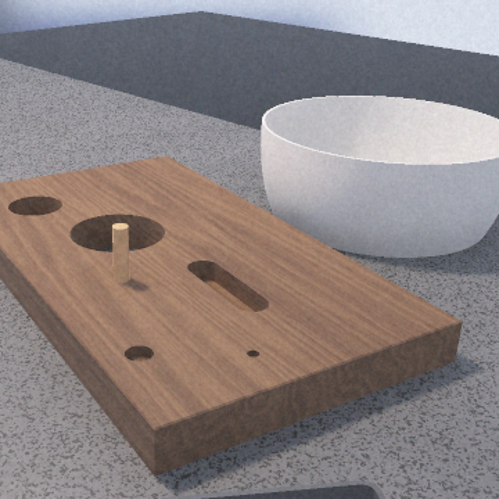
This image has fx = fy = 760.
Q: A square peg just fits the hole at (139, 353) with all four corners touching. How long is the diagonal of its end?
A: approx. 0.9 centimeters
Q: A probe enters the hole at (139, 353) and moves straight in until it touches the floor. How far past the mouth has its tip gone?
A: approx. 0.4 centimeters
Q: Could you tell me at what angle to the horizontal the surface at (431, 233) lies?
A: approx. 76 degrees
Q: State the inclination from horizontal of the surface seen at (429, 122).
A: approx. 88 degrees
